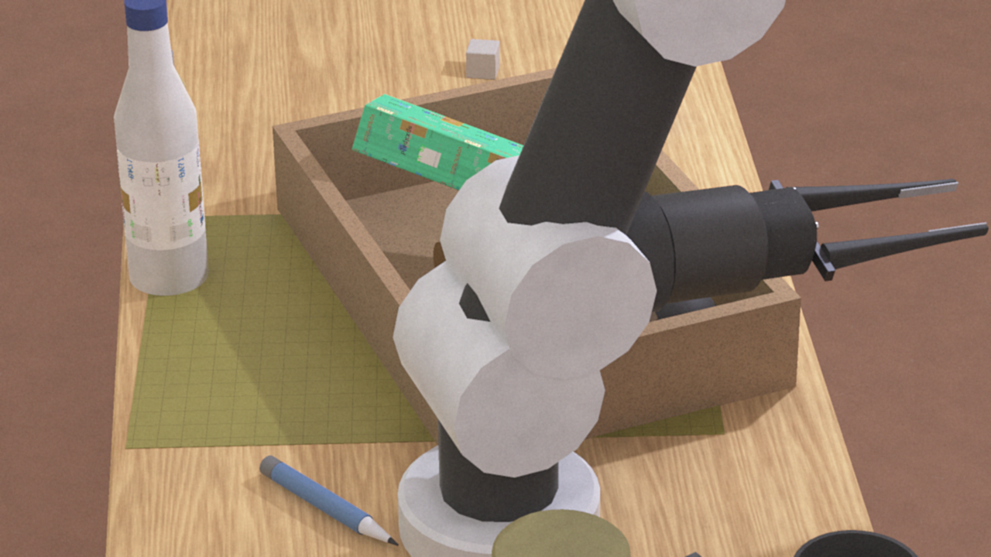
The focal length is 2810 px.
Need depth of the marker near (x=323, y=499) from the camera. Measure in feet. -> 6.1 feet
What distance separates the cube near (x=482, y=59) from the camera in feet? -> 7.8 feet
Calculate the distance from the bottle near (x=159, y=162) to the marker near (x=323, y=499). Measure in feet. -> 1.0 feet
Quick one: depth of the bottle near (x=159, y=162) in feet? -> 6.7 feet
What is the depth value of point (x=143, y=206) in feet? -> 6.8 feet
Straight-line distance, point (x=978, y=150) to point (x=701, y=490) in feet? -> 6.3 feet
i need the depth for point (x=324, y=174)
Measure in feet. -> 6.9 feet
